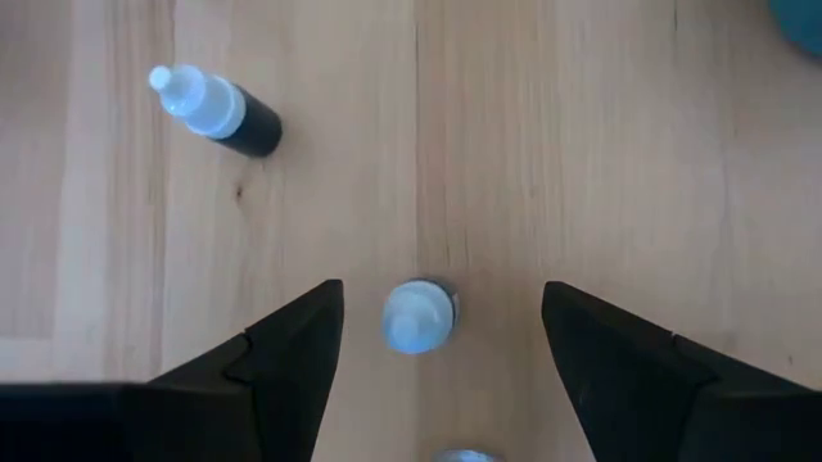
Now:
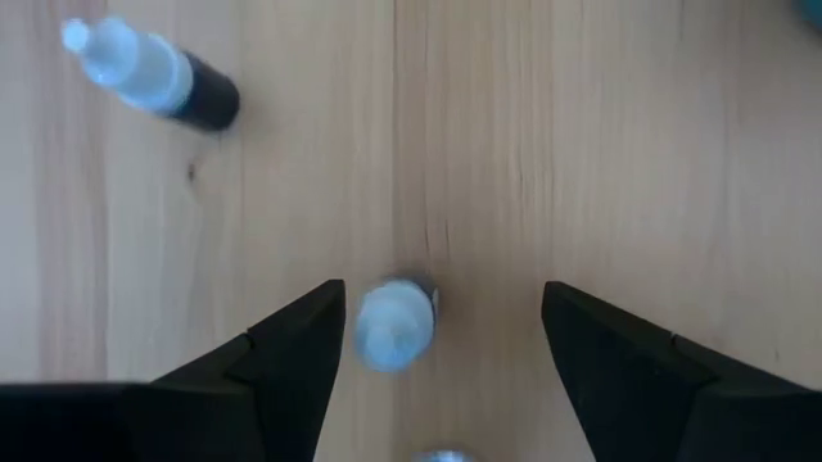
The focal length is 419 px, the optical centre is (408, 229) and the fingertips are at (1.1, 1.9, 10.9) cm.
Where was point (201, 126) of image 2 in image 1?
[249, 152]
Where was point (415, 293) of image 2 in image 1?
[437, 290]
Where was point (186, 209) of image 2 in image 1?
[234, 225]
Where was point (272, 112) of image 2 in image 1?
[310, 137]
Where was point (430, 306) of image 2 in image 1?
[450, 303]
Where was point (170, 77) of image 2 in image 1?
[227, 110]
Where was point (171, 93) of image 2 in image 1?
[227, 123]
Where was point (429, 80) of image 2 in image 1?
[448, 103]
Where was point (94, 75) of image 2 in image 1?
[168, 107]
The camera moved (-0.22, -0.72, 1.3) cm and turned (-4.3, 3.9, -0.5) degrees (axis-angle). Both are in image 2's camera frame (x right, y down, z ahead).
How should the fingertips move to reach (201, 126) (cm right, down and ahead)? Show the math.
Same point in image 1: (249, 152)
Lens distortion: small, but the parallax is too slight for a reliable depth
Depth by eye ≈ 12.4 cm
Right of the camera = (x - centre x) * depth / focal length = (201 - 408) * 12.4 / 419 = -6.1 cm
Down from the camera = (y - centre y) * depth / focal length = (126 - 229) * 12.4 / 419 = -3.0 cm
From the fingertips = (right, down, depth) - fingertips = (-6.1, -3.0, 12.4) - (1.1, 1.9, 10.9) = (-7.2, -4.9, 1.5) cm
If I closed now, would that point be between the fingertips? no
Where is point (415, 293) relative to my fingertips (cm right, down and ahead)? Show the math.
Same point in image 1: (437, 290)
Lens distortion: small
With the camera's turn undone = (437, 290) rotated by (4.3, -3.9, 0.5) degrees = (408, 258)
Disparity in y = 258 - 293 = -35 px
Pixels from centre = 258 - 229 = 29 px
Depth = (focal length * move down - pixels from centre * move ahead) / disparity = (419 * (-0.72) - 29 * 1.3) / (-35) = (-301.68 - 37.7) / (-35) = -339.38 / (-35) = 9.7 cm
Right of the camera = (x - centre x) * depth / focal length = (415 - 408) * 9.7 / 419 = 0.2 cm
Down from the camera = (y - centre y) * depth / focal length = (293 - 229) * 9.7 / 419 = 1.5 cm
From the fingertips = (right, down, depth) - fingertips = (0.2, 1.5, 9.7) - (1.1, 1.9, 10.9) = (-0.9, -0.4, -1.2) cm
If I closed now, would that point be between the fingertips? yes
